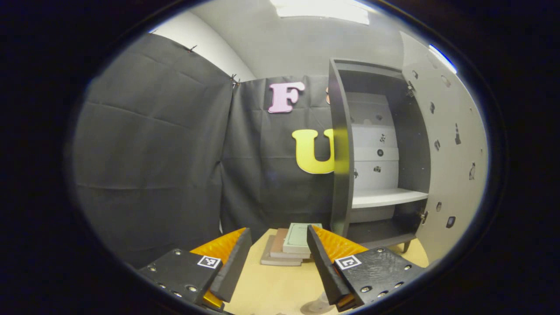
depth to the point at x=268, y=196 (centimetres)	94.0
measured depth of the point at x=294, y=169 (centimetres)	91.8
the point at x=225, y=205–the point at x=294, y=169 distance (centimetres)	62.4
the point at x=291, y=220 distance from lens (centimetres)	89.2
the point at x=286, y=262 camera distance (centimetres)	45.5
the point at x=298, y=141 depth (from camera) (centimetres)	93.6
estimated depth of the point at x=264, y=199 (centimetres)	94.7
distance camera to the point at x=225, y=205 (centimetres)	98.1
